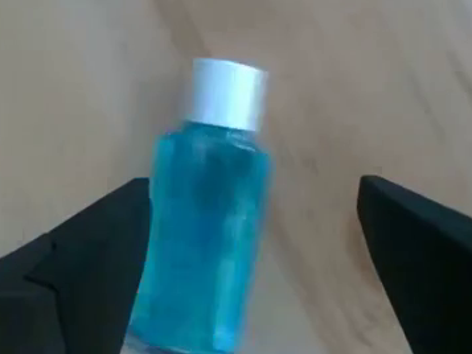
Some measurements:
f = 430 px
Input: vertical offset, wrist-cam image, gripper line to the white cap @ (229,83)
Measure in centimeters.
Output: Up: 1.9 cm.
Input: How far must the jaws travel forward to reach the level of the teal bottle @ (210,160) in centimeters?
Output: Approximately 2.5 cm.
Input: Is the gripper going to be short of the white cap @ (229,83) even after moving 1.8 cm in the direction it points? Write 1 for yes and 0 for no.
Output: 1
Input: Lateral offset, tool tip to the white cap @ (229,83) in centimeters?
Output: Left: 0.8 cm.
Input: For alignment with the teal bottle @ (210,160), would you move the gripper left or right?
Output: Left.
